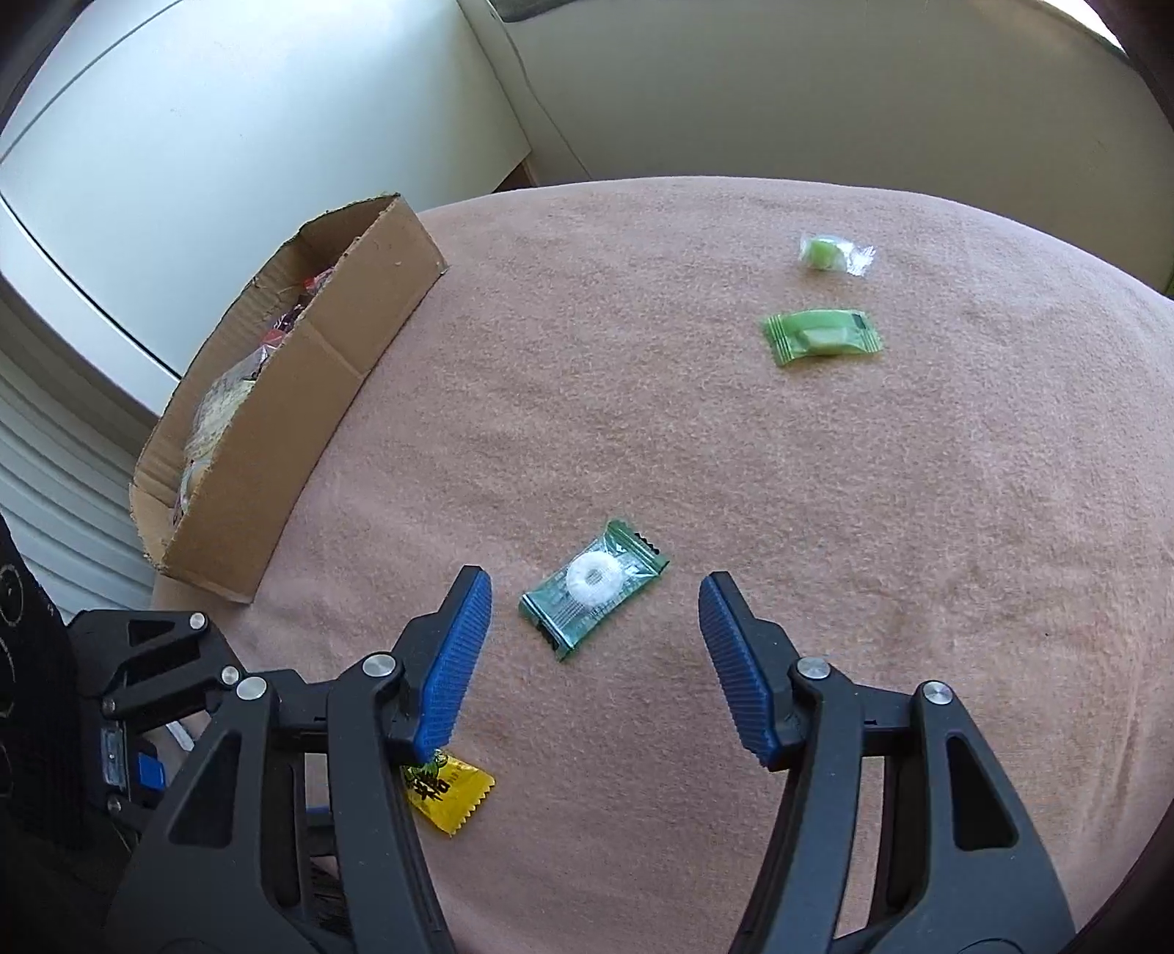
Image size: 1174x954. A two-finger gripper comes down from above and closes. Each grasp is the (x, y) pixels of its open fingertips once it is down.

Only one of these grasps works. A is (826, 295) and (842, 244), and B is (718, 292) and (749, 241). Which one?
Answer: A

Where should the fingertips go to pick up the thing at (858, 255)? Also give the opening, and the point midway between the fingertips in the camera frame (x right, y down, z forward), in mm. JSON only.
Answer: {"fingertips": [[821, 304], [850, 236]], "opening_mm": 57, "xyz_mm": [112, -89, 169]}

